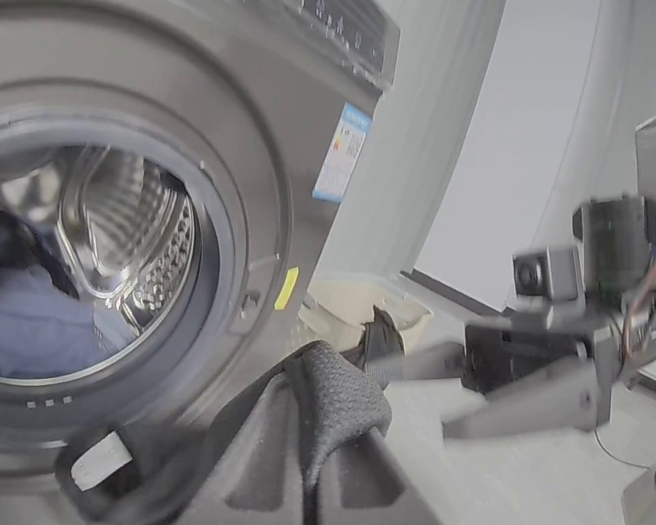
Question: Quick one: depth of the point at (266, 239)? Use centimeters. Just the number.
Answer: 38.2

Question: Find the depth of the point at (459, 92). Use centimeters. Just the number.
Answer: 194.6

Question: Does the point at (473, 288) or the point at (290, 307) sit farther from the camera?
Answer: point at (473, 288)

Question: Quick check: how far is the point at (266, 239) from the point at (107, 183)? Use centimeters. Just the number.
Answer: 31.2

Question: what is distance between the point at (175, 122) and the point at (570, 276)
Use centimeters. Just the number.
Answer: 29.7

